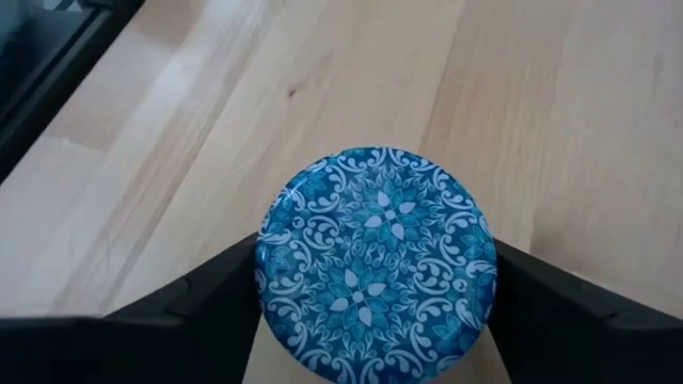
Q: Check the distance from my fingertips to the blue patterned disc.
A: The gap is 2.3cm.
